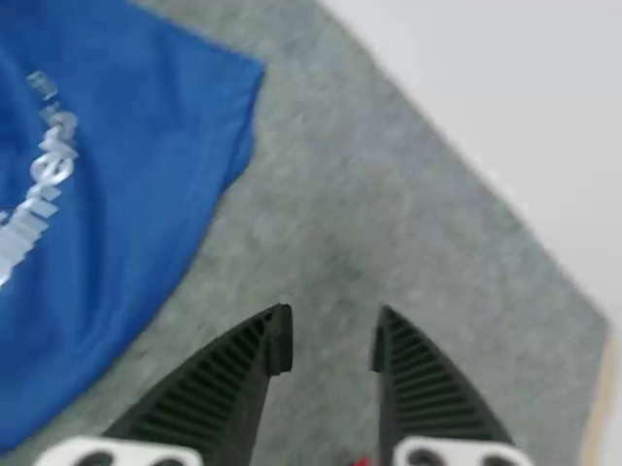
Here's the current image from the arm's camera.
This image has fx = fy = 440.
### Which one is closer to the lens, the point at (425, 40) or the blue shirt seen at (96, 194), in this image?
blue shirt seen at (96, 194)

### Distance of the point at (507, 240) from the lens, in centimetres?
39.3

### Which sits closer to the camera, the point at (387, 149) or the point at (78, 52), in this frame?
point at (78, 52)

